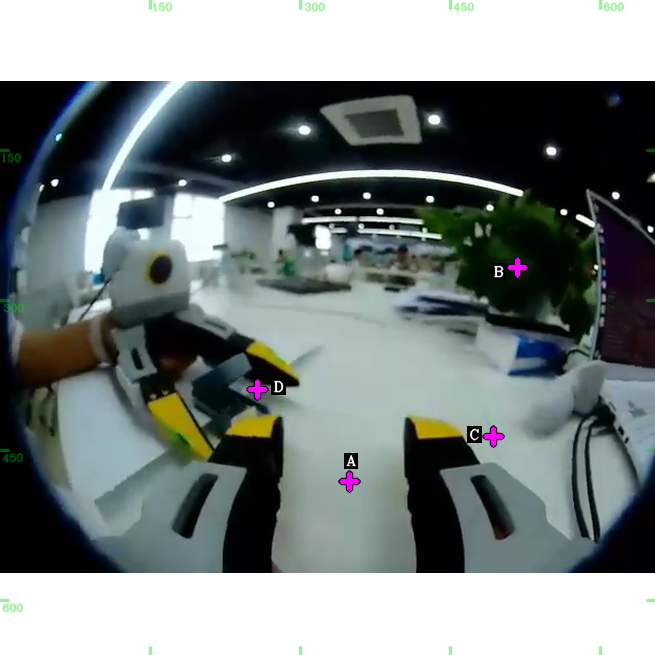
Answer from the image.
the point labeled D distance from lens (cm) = 17.8
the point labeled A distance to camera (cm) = 9.6
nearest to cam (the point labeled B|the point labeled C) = point labeled C
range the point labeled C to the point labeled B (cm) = 20.9
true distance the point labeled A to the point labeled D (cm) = 11.7
